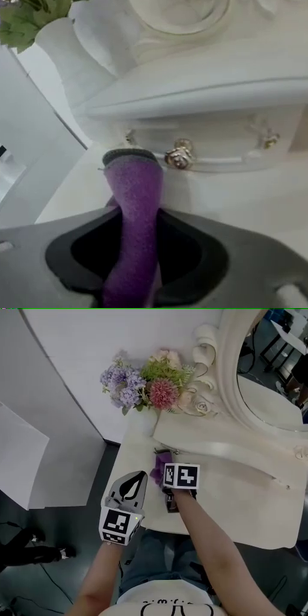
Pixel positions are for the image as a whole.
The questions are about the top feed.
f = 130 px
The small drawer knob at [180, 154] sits 9.8 cm from the camera.
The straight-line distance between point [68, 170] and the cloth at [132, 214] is 58.1 cm.
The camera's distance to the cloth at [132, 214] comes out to 9.1 cm.
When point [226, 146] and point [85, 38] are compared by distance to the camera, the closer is point [226, 146].
